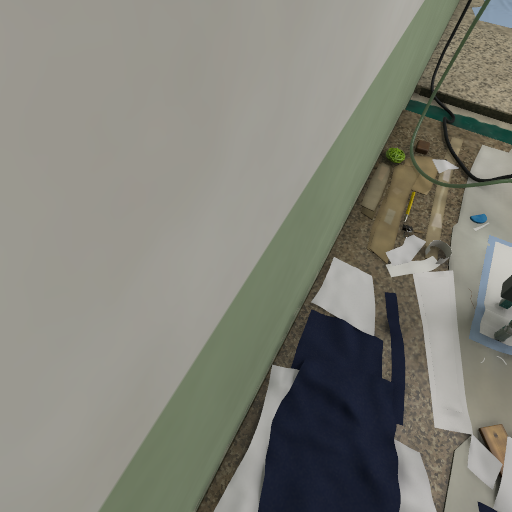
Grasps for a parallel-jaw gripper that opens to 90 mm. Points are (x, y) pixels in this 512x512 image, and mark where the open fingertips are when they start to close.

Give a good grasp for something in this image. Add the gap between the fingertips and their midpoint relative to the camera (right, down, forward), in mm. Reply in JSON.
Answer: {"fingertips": [[381, 159], [406, 157]], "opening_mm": 63, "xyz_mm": [329, -232, 913]}

